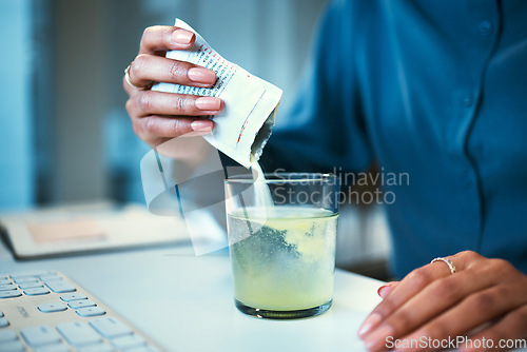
How wide is the glass @ (x=282, y=242) where the fingers would close on it in cm? No need to be exact.
Width-wise, the glass @ (x=282, y=242) comes in at 7 centimeters.
Find the depth of the glass @ (x=282, y=242). Answer in cm. No need to be exact.
The picture puts the glass @ (x=282, y=242) at a depth of 45 centimeters.
how far between the glass @ (x=282, y=242) and the white packet @ (x=236, y=98)
Answer in cm. No need to be exact.
The white packet @ (x=236, y=98) lies at a distance from the glass @ (x=282, y=242) of about 10 centimeters.
